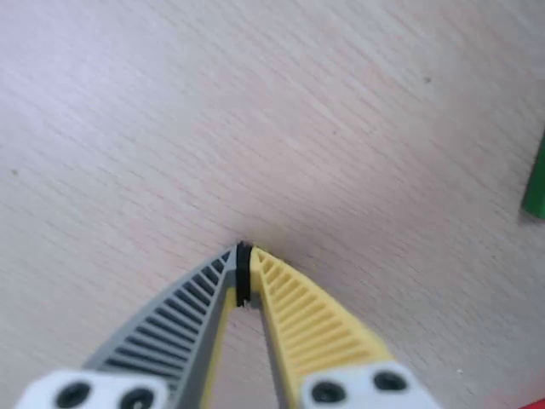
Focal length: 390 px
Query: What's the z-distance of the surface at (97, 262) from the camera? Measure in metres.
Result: It's about 0.118m away.
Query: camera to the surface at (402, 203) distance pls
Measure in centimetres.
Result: About 10.9cm.
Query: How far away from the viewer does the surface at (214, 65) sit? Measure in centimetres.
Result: The depth is 9.4cm.
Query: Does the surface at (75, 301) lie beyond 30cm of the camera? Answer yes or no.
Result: No.
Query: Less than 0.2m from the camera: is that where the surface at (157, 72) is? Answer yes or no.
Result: Yes.
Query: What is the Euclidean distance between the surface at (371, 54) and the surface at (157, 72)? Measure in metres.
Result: Just about 0.052m.
